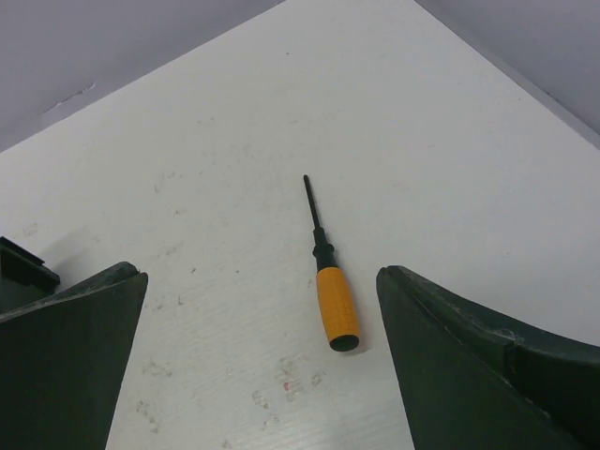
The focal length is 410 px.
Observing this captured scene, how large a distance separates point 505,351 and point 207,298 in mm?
266

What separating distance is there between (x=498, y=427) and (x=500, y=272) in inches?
7.99

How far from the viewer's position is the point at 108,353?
0.114 meters

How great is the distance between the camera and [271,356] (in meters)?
0.274

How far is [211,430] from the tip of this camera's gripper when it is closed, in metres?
0.164

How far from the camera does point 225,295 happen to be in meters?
0.312

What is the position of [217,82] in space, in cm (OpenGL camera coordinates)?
(-9.9, 17.1, -48.3)

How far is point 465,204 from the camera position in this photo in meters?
0.294

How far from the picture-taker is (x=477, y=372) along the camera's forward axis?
84 mm

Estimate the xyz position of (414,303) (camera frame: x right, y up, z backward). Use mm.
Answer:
(32, -22, -118)

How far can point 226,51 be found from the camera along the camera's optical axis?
1.714 ft

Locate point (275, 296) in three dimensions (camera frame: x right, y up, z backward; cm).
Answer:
(-1.9, -5.3, -29.9)

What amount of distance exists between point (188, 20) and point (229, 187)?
1.046 feet

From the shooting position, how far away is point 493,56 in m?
0.371

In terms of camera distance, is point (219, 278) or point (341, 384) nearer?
point (341, 384)

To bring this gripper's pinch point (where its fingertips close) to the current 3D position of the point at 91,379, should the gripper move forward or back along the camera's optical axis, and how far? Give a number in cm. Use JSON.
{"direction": "back", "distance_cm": 4.5}

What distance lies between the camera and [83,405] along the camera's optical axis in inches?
3.91

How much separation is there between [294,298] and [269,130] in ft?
0.609

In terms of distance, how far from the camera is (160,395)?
28.2cm

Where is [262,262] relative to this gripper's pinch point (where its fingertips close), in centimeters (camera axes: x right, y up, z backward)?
(-1.4, -1.1, -17.0)

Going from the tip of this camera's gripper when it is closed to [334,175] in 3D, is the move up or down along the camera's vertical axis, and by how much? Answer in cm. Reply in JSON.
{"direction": "up", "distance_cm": 5.9}

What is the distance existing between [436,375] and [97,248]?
0.368 m

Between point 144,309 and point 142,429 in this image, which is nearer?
point 142,429

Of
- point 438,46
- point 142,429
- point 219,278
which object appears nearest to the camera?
point 142,429

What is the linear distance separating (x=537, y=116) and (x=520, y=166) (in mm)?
49

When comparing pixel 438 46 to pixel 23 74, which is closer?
pixel 438 46

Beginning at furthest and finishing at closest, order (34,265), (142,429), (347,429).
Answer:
(34,265) → (142,429) → (347,429)
